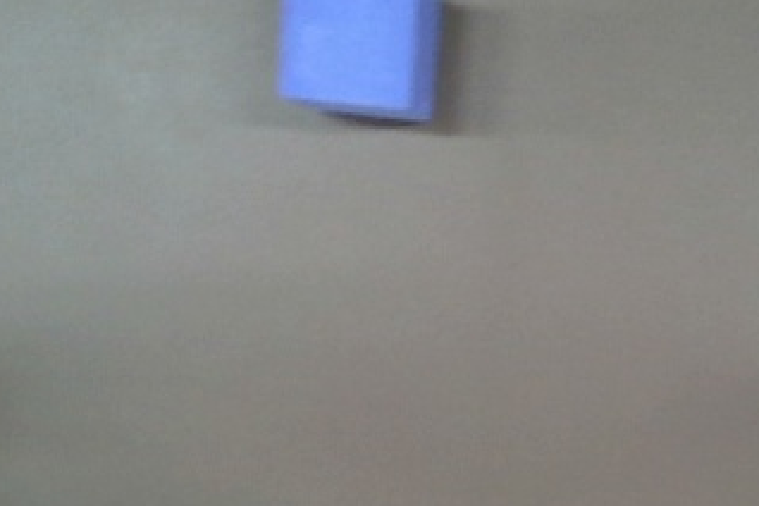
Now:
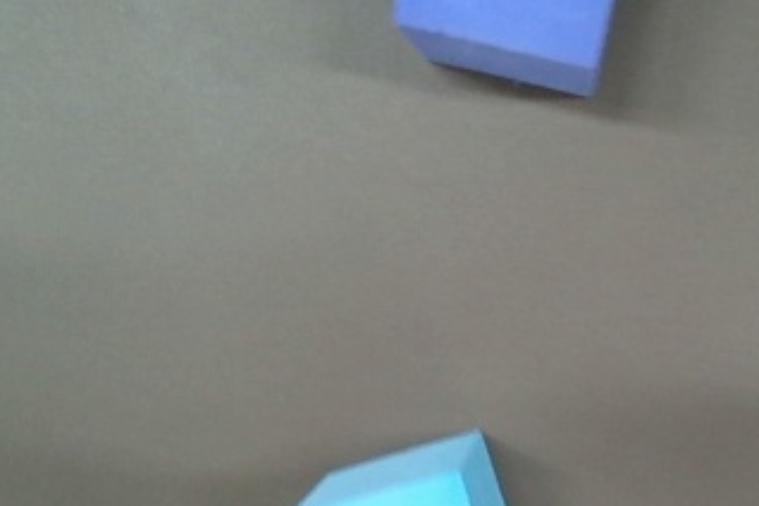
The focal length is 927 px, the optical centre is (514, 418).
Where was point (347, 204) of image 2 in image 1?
[277, 215]
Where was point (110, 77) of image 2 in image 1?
[109, 148]
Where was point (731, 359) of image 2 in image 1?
[552, 289]
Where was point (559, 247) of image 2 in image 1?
[423, 226]
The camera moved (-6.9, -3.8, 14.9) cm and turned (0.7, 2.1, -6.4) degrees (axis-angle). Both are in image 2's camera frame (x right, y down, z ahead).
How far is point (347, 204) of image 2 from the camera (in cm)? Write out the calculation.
In image 1: (277, 215)
Lens distortion: small
Corrected for the turn = (277, 215) rotated by (-0.7, -2.1, 6.4) degrees = (265, 198)
Shift in x = 265 − 347 = -82 px
Pixels from centre = 265 − 514 = -249 px
Depth = (focal length × move right − pixels from centre × move ahead) ÷ shift = (927 × (-6.9) − (-249) × 14.9) ÷ (-82) = (-6396.3 − (-3710.1)) ÷ (-82) = -2686.2 ÷ (-82) = 32.8 cm
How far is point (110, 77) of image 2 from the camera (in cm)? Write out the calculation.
In image 1: (109, 148)
Lens distortion: small
Corrected for the turn = (109, 148) rotated by (-0.7, -2.1, 6.4) degrees = (102, 110)
Shift in y = 110 − 77 = 33 px
Pixels from centre = 110 − 418 = -308 px
Depth = (focal length × move down − pixels from centre × move ahead) ÷ shift = (927 × (-3.8) − (-308) × 14.9) ÷ 33 = (-3522.6 − (-4589.2)) ÷ 33 = 1066.6 ÷ 33 = 32.3 cm
